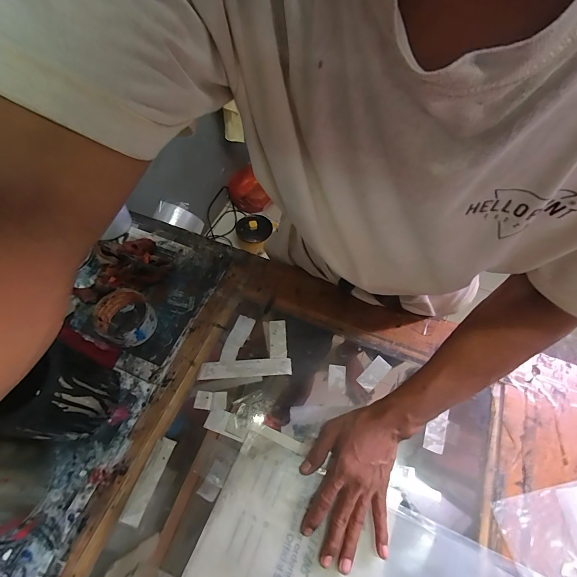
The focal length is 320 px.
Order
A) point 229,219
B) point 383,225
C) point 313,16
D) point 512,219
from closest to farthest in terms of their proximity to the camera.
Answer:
point 313,16, point 512,219, point 383,225, point 229,219

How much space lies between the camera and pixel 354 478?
37.7 centimetres

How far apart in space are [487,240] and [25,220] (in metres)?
0.30

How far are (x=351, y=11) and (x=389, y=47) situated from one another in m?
0.03

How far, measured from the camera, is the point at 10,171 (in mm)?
132

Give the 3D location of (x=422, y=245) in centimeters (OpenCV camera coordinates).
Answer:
(12.6, -4.1, 29.7)

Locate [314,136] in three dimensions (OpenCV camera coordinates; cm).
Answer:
(1.9, -11.4, 23.8)

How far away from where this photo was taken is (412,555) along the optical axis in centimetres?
37.6

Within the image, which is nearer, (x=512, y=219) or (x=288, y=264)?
(x=512, y=219)

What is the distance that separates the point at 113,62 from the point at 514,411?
23.12 inches

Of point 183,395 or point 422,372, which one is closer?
point 422,372

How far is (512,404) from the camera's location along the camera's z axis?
1.523ft

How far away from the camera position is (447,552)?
37.6 centimetres

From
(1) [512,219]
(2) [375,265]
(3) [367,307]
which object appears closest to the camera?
(1) [512,219]

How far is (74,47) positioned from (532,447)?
2.009 feet

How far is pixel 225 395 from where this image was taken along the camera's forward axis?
1.540ft

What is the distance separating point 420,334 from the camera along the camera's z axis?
51.6 cm

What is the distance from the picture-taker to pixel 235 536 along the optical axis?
385 millimetres

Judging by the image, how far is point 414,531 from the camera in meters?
0.39

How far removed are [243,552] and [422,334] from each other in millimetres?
387

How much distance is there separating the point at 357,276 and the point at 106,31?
0.30m

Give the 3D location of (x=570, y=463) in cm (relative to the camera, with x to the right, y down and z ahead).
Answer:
(37.6, 23.3, 42.2)

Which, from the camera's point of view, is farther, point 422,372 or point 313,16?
point 422,372
